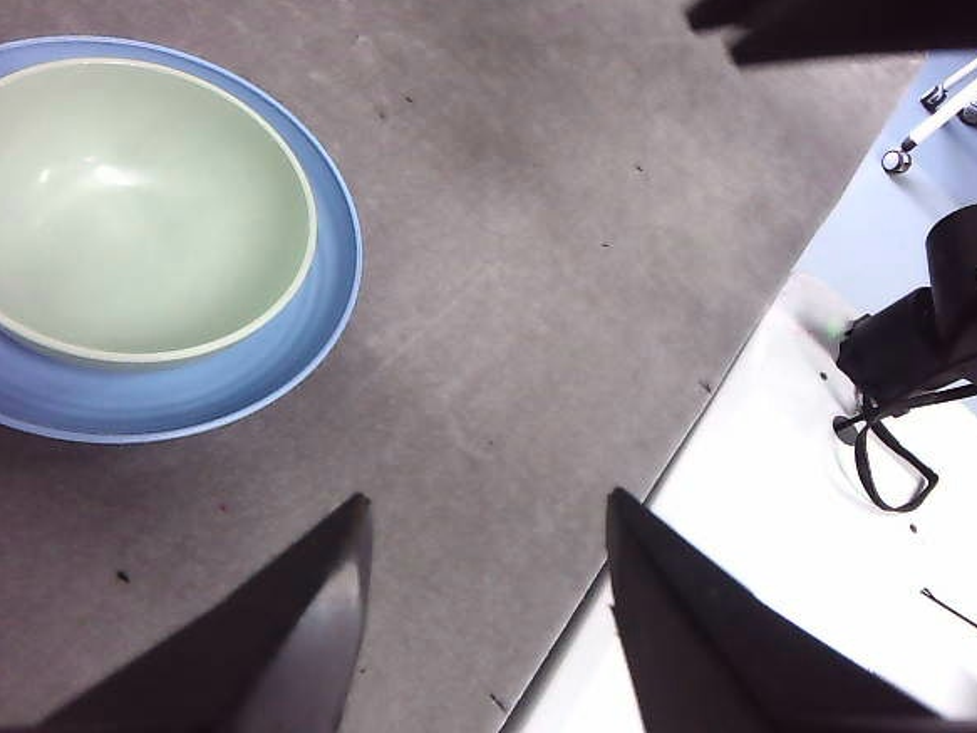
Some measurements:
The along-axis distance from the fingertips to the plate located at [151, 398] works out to 0.147 meters.
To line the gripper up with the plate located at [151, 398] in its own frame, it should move 0.125 meters to the left and 0.049 meters down.
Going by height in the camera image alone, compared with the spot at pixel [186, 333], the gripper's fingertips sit lower.
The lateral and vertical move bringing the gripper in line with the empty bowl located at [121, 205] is 0.163 meters to the left and 0.006 meters up.
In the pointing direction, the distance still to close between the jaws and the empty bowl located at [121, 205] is 0.227 meters.
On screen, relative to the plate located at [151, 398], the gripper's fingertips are lower.
